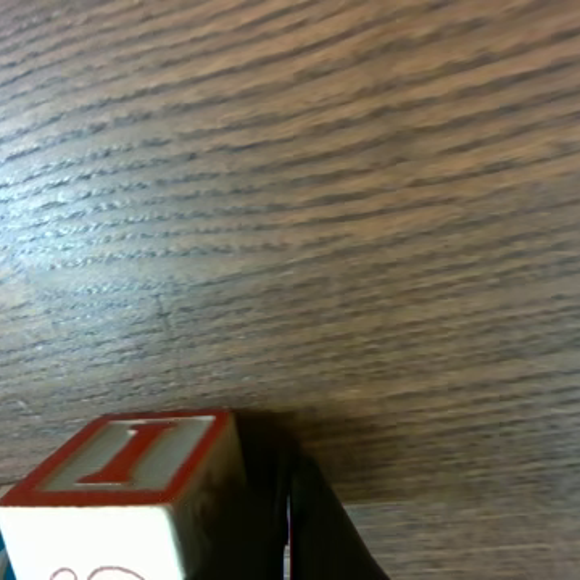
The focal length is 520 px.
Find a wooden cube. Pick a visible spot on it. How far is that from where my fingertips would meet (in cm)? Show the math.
Where the fingertips would meet: at (287, 480), depth ≈ 9.5 cm
Wooden cube: at (105, 514), depth ≈ 7.2 cm
Ahead = object depth - fingertip depth = 7.2 - 9.5 = -2.3 cm
Right of the fingertips ≈ -2.5 cm
Down from the fingertips ≈ -0.4 cm
Distance = √(ahead² + right² + down²) = √((-2.3)² + (-2.5)² + (-0.4)²) = 3.4 cm
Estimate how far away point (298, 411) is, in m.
0.095
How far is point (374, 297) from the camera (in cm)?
8.8
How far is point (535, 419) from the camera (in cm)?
8.7
